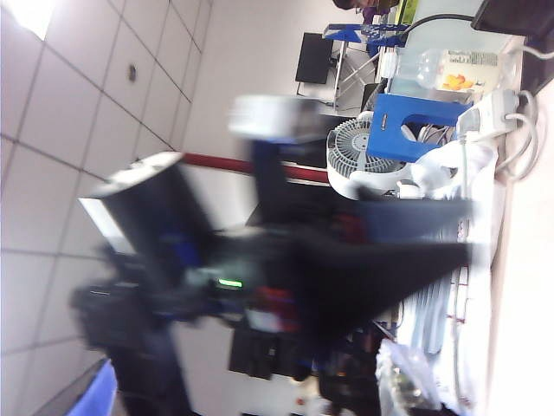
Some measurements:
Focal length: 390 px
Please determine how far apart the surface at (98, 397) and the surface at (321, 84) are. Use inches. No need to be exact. Close to 151 inches.
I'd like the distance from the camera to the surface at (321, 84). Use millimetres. I'd say 3700 millimetres.
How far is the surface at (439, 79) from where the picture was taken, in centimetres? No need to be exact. The camera is 64 centimetres from the surface at (439, 79).
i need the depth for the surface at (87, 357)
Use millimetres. 2982 millimetres from the camera.
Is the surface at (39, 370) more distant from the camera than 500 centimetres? No
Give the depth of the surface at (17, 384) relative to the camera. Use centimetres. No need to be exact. About 236 centimetres.
